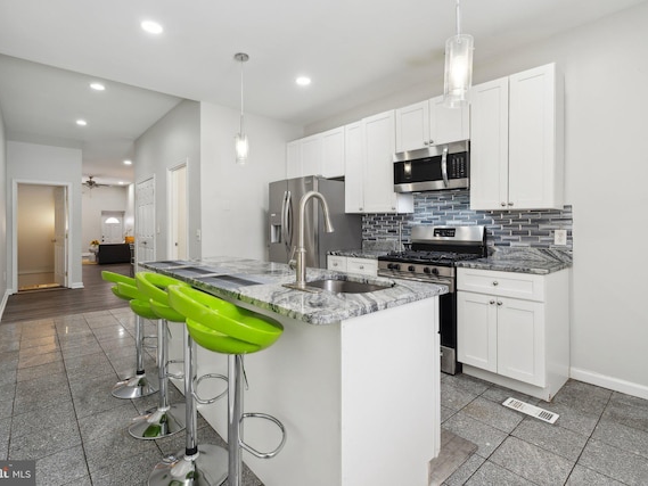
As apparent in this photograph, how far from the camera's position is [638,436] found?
2008 millimetres

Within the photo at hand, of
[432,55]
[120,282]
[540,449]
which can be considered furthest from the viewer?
[432,55]

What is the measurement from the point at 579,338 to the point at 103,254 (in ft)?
40.3

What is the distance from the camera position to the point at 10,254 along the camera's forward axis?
641 centimetres

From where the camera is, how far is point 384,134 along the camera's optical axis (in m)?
3.70

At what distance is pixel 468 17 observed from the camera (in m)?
2.59

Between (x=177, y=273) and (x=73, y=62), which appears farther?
(x=73, y=62)

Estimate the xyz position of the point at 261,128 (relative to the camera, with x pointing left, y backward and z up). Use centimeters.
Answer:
(83, -479, 152)

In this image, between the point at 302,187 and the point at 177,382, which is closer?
the point at 177,382

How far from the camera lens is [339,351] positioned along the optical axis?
1.26 metres

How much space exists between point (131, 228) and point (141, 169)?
795 cm

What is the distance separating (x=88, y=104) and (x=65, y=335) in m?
2.96

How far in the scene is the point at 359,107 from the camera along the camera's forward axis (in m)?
4.42

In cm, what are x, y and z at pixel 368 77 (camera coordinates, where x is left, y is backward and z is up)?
(-44, -361, 165)

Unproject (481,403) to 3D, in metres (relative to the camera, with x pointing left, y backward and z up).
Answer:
(-1.04, -2.41, -1.07)

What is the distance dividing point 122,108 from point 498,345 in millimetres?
5280

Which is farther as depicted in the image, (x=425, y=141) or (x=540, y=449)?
(x=425, y=141)

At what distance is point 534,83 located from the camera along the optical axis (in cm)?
266

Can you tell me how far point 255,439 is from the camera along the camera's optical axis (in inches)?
67.4

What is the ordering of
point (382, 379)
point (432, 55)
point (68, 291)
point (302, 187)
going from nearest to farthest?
1. point (382, 379)
2. point (432, 55)
3. point (302, 187)
4. point (68, 291)

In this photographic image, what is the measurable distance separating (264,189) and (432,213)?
2.23 metres

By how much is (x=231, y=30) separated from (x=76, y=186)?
5942 millimetres

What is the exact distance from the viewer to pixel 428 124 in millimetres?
3295
